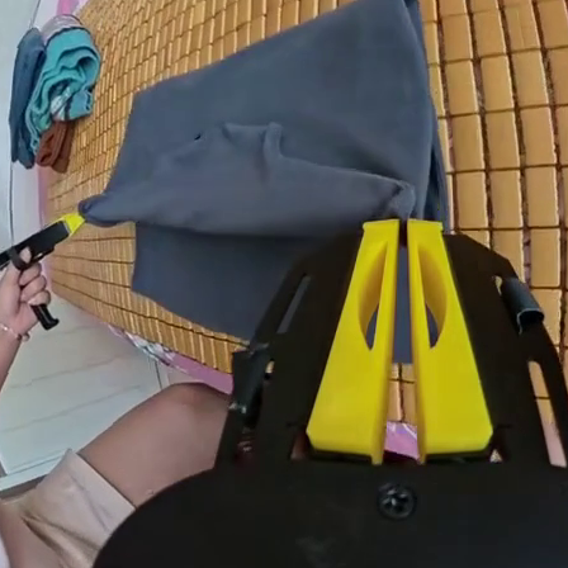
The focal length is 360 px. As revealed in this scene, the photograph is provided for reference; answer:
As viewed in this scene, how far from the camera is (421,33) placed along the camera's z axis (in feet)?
0.606

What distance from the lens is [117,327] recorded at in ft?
2.132

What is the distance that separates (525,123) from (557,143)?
0.077 feet

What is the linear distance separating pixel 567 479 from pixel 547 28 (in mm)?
238

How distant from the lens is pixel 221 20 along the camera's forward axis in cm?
34.6

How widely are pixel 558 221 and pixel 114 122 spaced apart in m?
0.647

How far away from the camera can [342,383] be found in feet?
0.237

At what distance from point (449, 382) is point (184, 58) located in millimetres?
477

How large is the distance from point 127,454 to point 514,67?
62.6 centimetres

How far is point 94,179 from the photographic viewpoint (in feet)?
2.085

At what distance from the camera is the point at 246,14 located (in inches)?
12.51

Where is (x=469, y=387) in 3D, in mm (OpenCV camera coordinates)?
(35, 22, 63)

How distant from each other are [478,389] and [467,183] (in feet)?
0.575

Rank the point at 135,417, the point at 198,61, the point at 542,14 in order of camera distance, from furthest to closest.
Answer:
the point at 135,417, the point at 198,61, the point at 542,14

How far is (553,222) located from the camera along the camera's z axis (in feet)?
0.534

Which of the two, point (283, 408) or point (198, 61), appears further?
point (198, 61)

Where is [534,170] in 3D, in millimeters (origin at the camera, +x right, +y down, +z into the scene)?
(144, -64, 164)

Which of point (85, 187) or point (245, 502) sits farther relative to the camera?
point (85, 187)

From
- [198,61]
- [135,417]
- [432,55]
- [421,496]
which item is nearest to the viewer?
[421,496]

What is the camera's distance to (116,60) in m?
0.549

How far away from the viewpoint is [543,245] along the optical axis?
17.0 centimetres

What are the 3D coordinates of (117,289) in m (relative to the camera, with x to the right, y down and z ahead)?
(-0.289, 0.017, 0.606)
